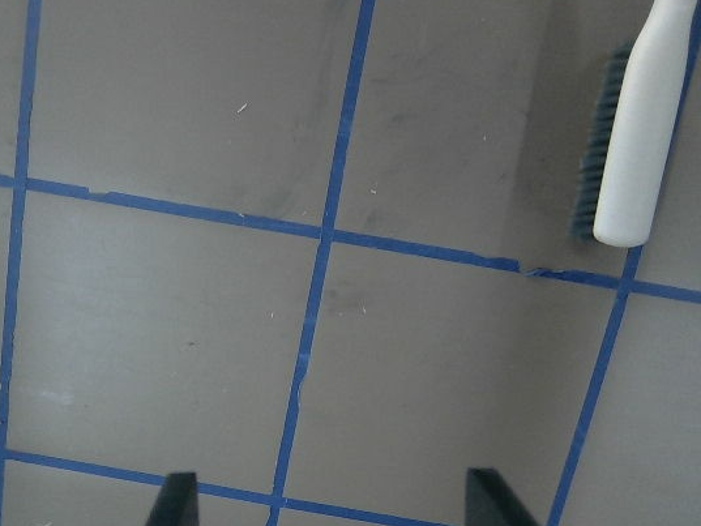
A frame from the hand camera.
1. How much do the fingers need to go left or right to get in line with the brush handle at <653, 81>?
Around 8.6 inches right.
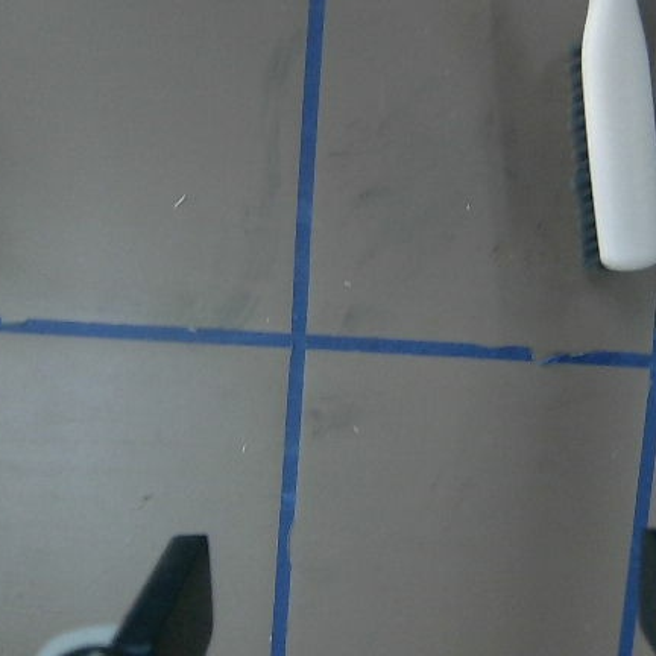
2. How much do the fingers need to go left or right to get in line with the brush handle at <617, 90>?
Around 4.8 inches right.
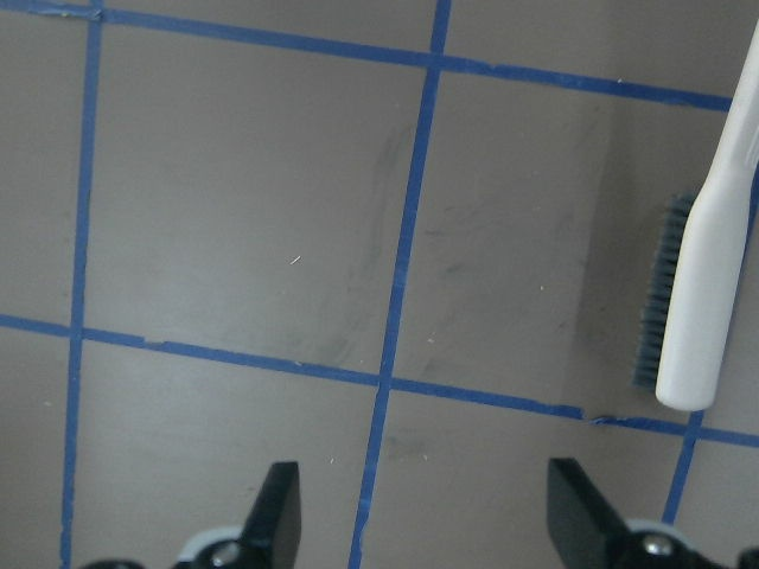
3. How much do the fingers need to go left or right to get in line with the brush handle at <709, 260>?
Around 7.3 inches right.
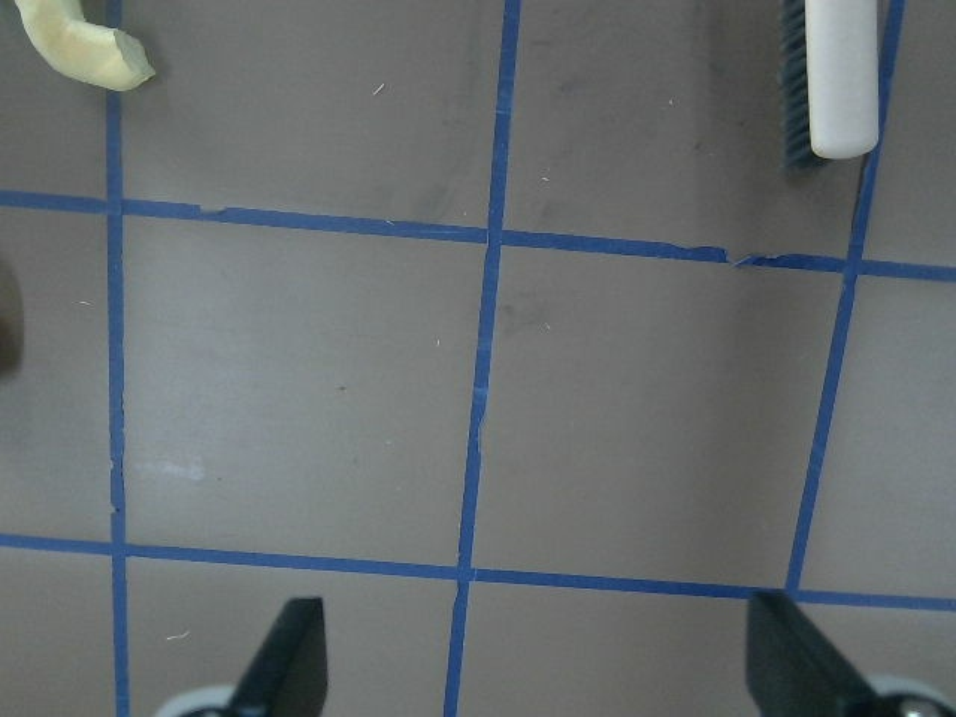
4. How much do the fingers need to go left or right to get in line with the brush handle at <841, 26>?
Around 7.1 inches right.
